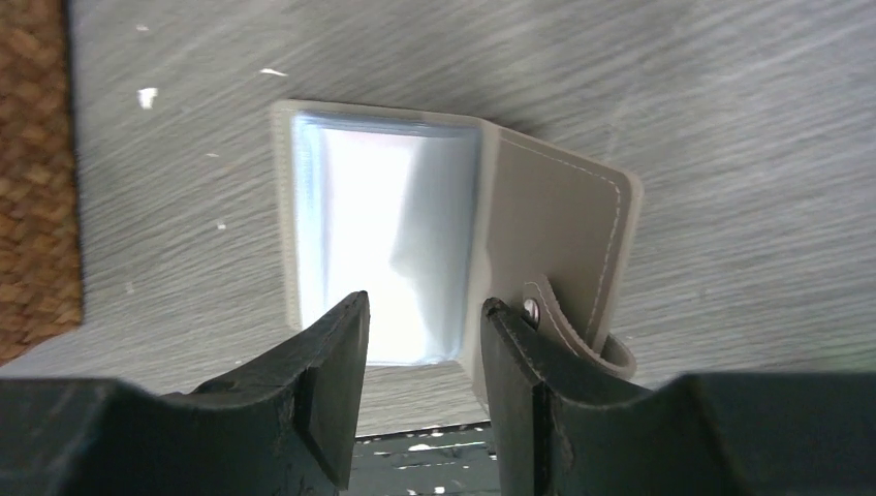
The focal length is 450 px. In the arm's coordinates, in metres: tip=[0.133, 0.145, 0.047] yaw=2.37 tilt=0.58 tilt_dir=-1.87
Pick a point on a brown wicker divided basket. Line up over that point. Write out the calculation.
Brown wicker divided basket: at (40, 283)
Where the gripper would land: (448, 270)
Offset right in the picture ≈ -0.204 m
Offset up in the picture ≈ -0.023 m
Picture right, in the arm's axes = (cos(yaw), sin(yaw)) = (cos(2.37), sin(2.37)) = (-0.717, 0.697)
Picture up, in the arm's axes = (-sin(yaw), cos(yaw)) = (-0.697, -0.717)
Move = offset right × picture right + offset up × picture up = -0.204 × (-0.717, 0.697) + (-0.023) × (-0.697, -0.717) = (0.162, -0.126) m
Goal = tip + move = (0.133, 0.145) + (0.162, -0.126) = (0.295, 0.019) m
Length of the move = √(0.162² + (-0.126)²) = 0.205 m
Already lined up (within 0.02 m)? 0.205 ≥ 0.02, so no
